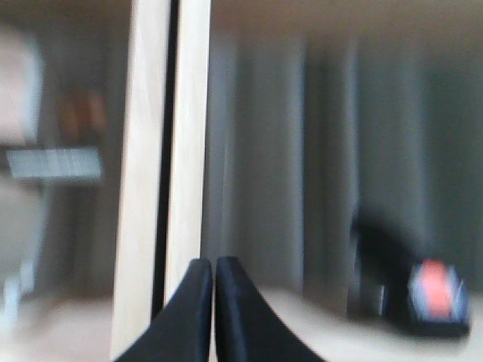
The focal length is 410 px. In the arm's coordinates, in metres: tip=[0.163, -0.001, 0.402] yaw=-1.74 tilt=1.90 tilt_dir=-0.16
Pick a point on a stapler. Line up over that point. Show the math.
Stapler: pixel (423, 293)
Where the gripper would land: (213, 283)
Gap right in the picture ≈ 0.150 m
Gap up in the picture ≈ 0.157 m (measured in the arm's xy plane; from this camera angle, the point appears below the landing spot)
Picture right, in the arm's axes = (cos(yaw), sin(yaw)) = (cos(-1.74), sin(-1.74)) = (-0.168, -0.986)
Picture up, in the arm's axes = (-sin(yaw), cos(yaw)) = (0.986, -0.168)
Move = gap right · picture right + gap up · picture up = 0.150 · (-0.168, -0.986) + 0.157 · (0.986, -0.168) = (0.130, -0.174) m
Target = tip + move = (0.163, -0.001) + (0.130, -0.174) = (0.293, -0.175) m
Distance to move = √(0.130² + (-0.174)²) = 0.217 m
Lined up before the move (within 0.02 m)? 0.217 ≥ 0.02, so no
